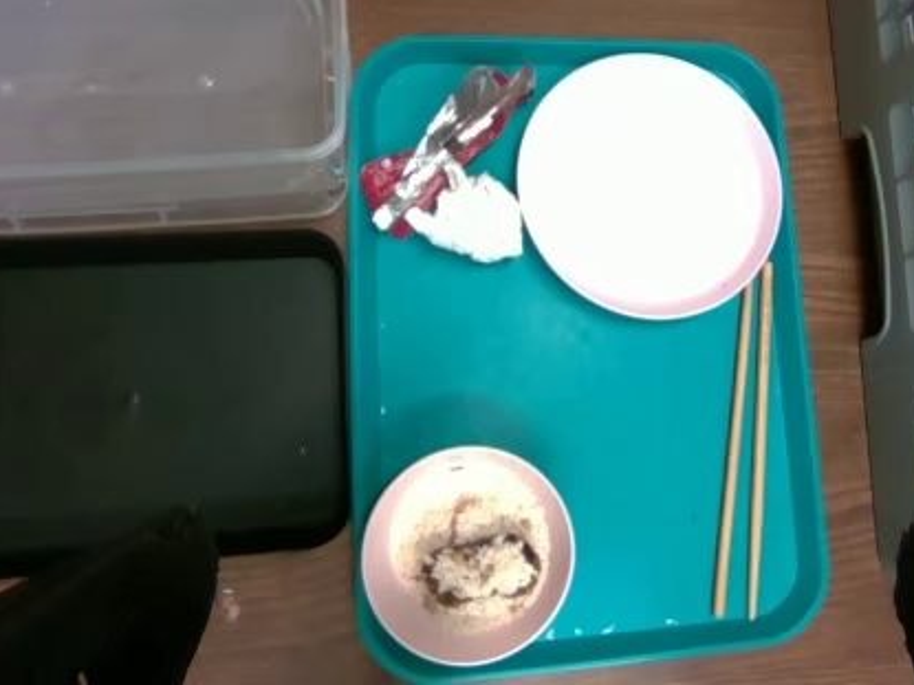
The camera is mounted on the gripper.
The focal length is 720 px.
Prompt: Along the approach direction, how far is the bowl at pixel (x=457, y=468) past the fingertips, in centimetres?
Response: About 26.4cm, forward only.

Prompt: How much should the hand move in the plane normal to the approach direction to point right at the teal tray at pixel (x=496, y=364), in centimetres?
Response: In the tool frame, pointing the fingers straight at the teal tray at pixel (x=496, y=364) calls for a shift of 4.1cm to the left and 17.8cm down.

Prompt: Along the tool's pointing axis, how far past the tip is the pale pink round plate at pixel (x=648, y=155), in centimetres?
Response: Something like 42.5cm.

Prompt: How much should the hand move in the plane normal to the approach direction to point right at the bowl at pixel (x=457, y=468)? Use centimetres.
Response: Aligning the claw with the bowl at pixel (x=457, y=468) in the gripper's own frame takes 6.0cm to the left and 20.9cm down.

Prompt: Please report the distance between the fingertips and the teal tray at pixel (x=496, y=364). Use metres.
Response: About 0.378m.

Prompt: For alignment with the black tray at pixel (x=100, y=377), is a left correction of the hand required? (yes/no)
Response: yes

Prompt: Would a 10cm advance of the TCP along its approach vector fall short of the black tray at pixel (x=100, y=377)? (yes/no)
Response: yes

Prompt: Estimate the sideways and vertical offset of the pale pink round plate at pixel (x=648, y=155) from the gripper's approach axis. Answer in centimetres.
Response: In the gripper's frame, pointing the fingers straight at the pale pink round plate at pixel (x=648, y=155) calls for a shift of 6.3cm to the right and 6.4cm down.

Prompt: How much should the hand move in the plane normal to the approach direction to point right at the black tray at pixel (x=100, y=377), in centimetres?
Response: The sideways and vertical offset from the gripper's axis to the black tray at pixel (x=100, y=377) is 27.9cm to the left and 16.5cm down.

